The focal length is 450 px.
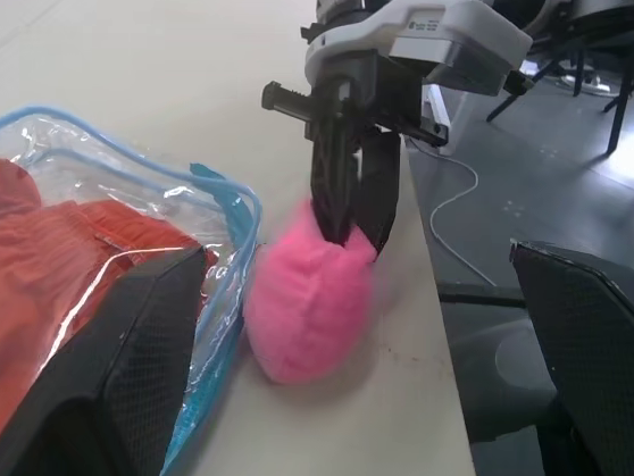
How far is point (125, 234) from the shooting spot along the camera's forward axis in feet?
0.75

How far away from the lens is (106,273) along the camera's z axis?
0.22m

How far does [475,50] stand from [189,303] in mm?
136

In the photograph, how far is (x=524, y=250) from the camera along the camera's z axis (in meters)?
0.10

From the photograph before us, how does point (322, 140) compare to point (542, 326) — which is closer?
point (542, 326)

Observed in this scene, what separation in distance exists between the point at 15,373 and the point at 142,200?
11.5cm

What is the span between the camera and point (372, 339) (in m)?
0.23

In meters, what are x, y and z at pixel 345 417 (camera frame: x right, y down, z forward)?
(0.013, 0.080, 0.201)

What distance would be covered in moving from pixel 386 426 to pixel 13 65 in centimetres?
40.5

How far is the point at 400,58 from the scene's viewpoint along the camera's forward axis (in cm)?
17.8

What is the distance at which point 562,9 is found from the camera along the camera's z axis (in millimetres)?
260

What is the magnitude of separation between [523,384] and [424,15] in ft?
1.10

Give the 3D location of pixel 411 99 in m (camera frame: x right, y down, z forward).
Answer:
(0.047, -0.068, 0.220)

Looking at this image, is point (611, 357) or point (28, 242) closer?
point (611, 357)

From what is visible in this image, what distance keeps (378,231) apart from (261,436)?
11.0 centimetres

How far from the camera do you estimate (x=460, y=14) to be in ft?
0.50

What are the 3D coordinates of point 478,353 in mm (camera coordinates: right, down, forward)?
(160, 115, 447)

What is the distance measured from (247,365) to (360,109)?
0.417 feet

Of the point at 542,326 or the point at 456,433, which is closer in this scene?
the point at 542,326

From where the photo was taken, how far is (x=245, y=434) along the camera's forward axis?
7.42 inches

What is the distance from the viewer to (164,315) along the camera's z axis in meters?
0.07
